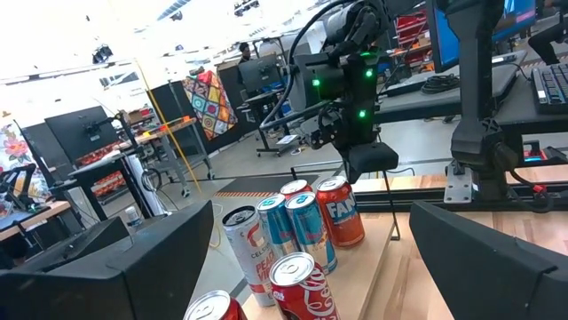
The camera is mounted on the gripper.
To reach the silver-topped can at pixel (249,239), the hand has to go left.
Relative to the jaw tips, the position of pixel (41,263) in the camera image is lower.
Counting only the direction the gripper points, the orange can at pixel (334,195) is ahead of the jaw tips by 352 mm.
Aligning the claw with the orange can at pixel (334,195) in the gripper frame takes 71 mm right and 167 mm down.
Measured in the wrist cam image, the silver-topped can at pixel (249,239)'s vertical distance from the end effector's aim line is 192 mm down.
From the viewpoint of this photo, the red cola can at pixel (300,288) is 305 mm away.
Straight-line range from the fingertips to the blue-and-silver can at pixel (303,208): 341 mm.
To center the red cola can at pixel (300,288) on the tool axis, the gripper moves 4 mm right and 174 mm down.
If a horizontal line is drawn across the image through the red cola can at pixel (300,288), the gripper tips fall above it.
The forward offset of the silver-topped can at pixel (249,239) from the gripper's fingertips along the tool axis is 258 mm.
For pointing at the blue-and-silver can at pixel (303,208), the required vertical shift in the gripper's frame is down.
